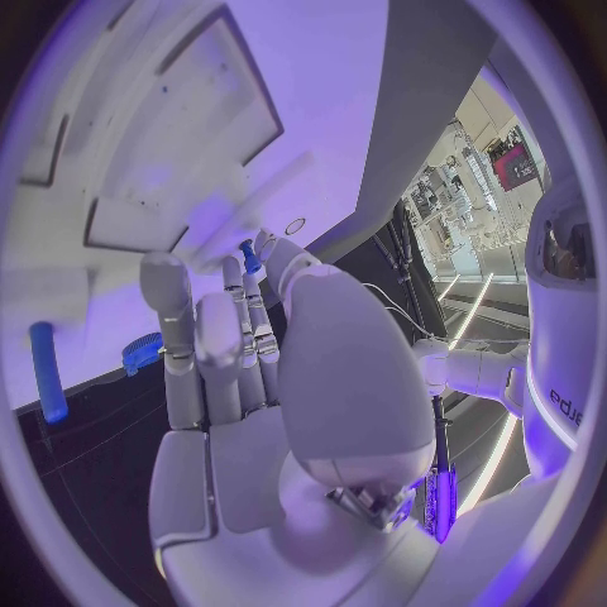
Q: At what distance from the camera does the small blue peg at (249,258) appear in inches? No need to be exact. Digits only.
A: 5
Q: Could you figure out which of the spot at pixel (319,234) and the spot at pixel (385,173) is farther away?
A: spot at pixel (319,234)
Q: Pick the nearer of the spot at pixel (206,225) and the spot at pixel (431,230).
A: spot at pixel (206,225)
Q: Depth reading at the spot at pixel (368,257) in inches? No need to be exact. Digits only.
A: 25
